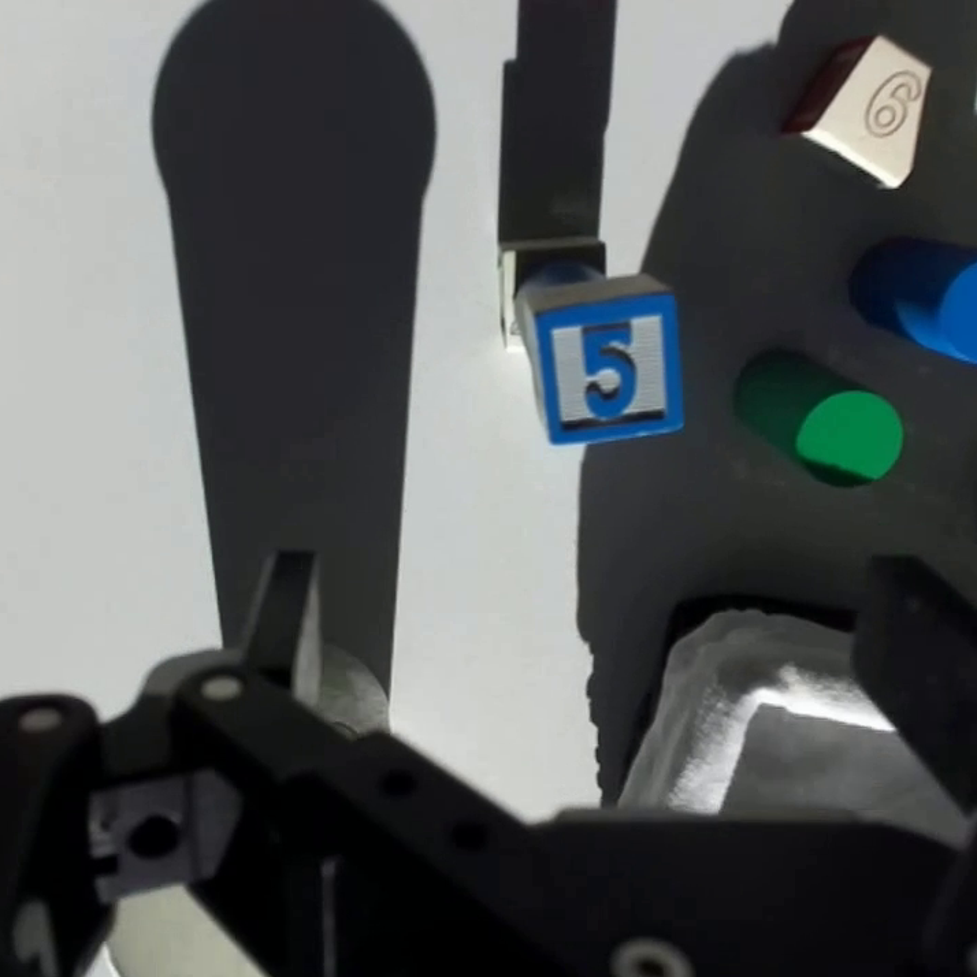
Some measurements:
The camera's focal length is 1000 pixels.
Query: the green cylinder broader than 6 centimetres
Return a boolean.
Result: False
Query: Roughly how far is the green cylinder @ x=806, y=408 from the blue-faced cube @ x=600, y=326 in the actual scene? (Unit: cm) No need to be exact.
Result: My estimate is 10 centimetres.
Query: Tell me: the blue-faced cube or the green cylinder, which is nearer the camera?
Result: That would be the blue-faced cube.
